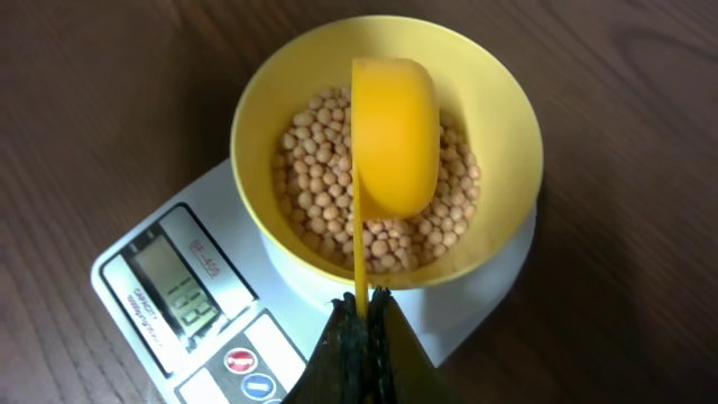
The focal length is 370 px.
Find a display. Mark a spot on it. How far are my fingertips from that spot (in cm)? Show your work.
Where the fingertips would meet: pixel (354, 333), depth ~ 9.5 cm
Display: pixel (193, 310), depth ~ 17.6 cm
Forward = object depth - fingertip depth = 17.6 - 9.5 = 8.1 cm
Right of the fingertips ~ -7.9 cm
Down from the fingertips ~ 1.9 cm
Distance = sqrt(forward**2 + right**2 + down**2) = sqrt(8.1**2 + (-7.9)**2 + 1.9**2) = 11.5 cm
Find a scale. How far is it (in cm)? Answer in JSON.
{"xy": [220, 312], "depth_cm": 17.6}
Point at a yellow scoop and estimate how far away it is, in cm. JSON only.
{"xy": [395, 108], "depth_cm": 11.9}
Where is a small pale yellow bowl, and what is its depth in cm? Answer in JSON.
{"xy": [479, 93], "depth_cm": 15.7}
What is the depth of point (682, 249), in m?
0.216
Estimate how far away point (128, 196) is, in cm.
21.5
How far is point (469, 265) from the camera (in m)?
0.134
